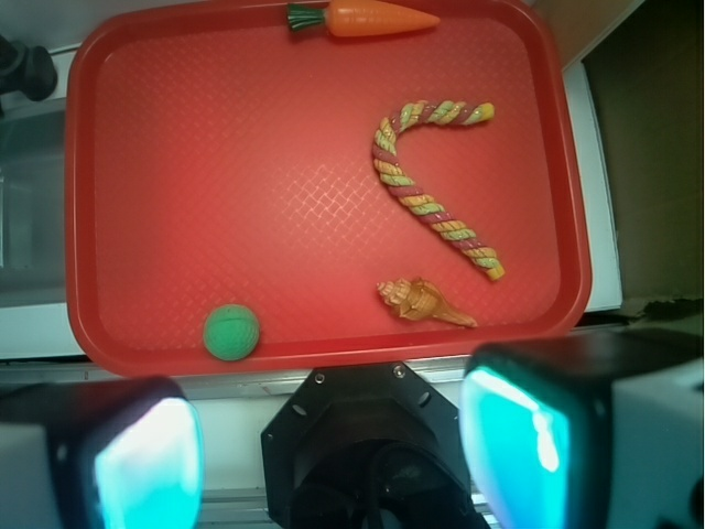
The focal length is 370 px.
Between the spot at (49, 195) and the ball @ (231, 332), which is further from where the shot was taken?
The spot at (49, 195)
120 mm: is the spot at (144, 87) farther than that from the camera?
Yes
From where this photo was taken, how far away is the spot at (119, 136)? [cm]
27.7 cm
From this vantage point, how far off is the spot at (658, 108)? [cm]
23.4 cm
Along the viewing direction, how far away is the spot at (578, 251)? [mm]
259 mm
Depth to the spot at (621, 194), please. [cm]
27.3 cm
